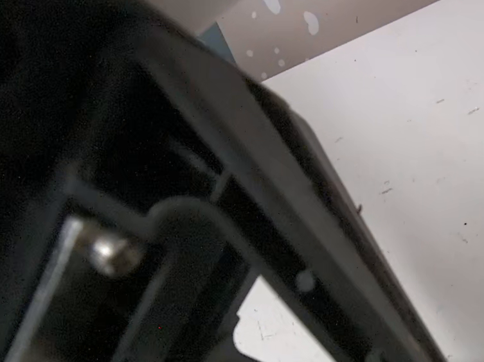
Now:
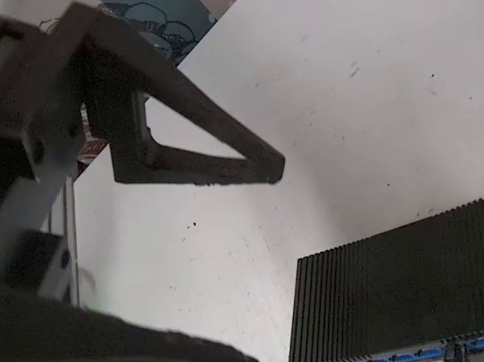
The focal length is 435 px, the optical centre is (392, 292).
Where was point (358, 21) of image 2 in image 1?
[398, 145]
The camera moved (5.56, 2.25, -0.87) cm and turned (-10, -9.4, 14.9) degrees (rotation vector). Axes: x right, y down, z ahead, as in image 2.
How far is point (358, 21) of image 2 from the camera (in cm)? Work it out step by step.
In image 1: (398, 145)
Lens distortion: small, but non-square pixels can throw off triangulation
Depth ≈ 37.5 cm
